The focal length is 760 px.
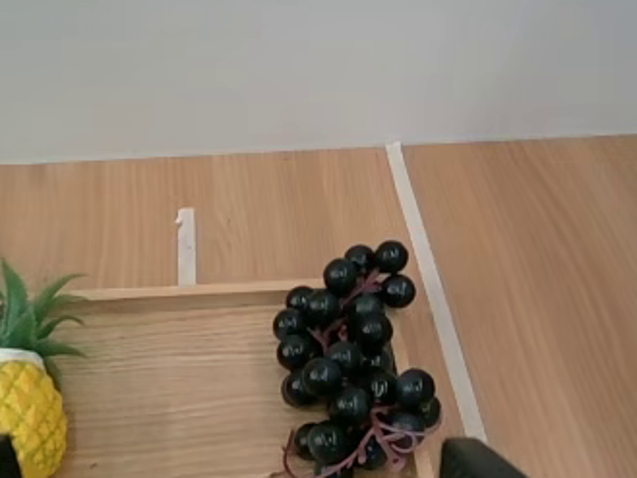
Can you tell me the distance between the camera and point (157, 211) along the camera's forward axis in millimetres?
546

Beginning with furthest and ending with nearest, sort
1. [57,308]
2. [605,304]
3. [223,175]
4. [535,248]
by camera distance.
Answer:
[223,175] → [535,248] → [605,304] → [57,308]

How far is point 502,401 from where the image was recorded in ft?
1.476

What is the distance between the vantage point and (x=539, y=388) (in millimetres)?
457

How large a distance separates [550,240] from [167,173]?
0.287 m

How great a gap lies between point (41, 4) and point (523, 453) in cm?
40.5

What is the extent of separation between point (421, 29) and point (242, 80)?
5.15 inches

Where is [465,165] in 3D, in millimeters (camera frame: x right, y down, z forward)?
(115, -57, 593)

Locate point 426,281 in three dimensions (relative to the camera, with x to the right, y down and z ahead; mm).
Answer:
(73, 29, 511)

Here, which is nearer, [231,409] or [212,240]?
[231,409]

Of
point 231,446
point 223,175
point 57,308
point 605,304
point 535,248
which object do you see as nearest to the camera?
point 231,446

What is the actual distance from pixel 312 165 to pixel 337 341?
18.8 centimetres

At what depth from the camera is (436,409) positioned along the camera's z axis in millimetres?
392

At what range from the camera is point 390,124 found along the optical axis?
591mm

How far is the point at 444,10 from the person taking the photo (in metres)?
0.524

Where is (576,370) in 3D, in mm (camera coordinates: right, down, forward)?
(160, 82, 466)

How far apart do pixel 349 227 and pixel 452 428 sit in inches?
6.65

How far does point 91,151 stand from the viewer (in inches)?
22.61

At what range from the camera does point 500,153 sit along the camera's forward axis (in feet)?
1.979

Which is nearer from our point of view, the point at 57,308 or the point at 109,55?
the point at 57,308

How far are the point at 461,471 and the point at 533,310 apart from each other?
1.354ft

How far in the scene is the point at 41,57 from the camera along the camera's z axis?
20.12 inches

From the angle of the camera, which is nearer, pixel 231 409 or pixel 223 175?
pixel 231 409
